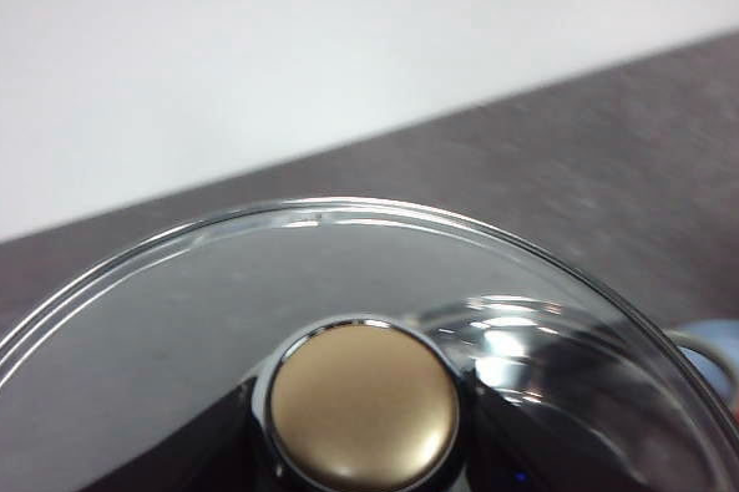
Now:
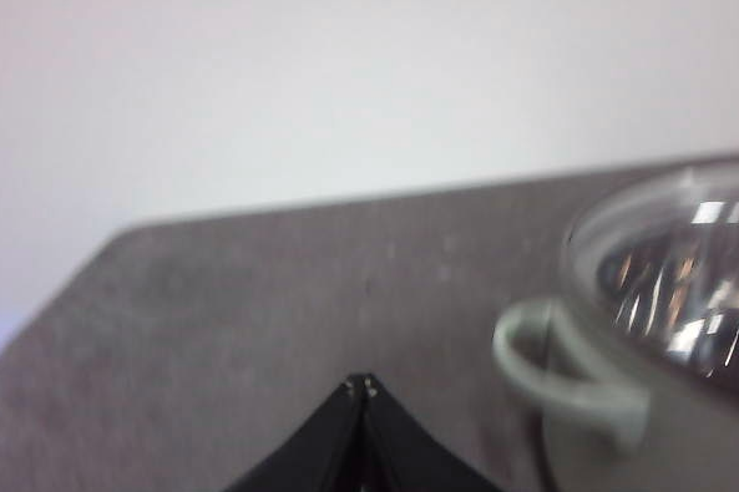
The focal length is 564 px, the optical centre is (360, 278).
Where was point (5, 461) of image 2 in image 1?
out of view
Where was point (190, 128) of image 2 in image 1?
out of view
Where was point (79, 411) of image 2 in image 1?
out of view
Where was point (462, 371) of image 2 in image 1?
hidden
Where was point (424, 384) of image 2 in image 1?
hidden
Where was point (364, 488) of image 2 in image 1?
on the gripper
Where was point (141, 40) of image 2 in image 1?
out of view
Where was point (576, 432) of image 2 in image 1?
out of view
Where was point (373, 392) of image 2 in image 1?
on the gripper
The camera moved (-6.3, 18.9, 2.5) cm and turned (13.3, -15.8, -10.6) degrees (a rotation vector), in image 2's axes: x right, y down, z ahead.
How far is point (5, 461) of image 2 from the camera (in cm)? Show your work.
Same point in image 1: out of view, so can't triangulate
Estimated depth ≈ 38.5 cm
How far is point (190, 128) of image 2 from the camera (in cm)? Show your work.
Same point in image 1: out of view, so can't triangulate
Estimated depth ≈ 74.4 cm
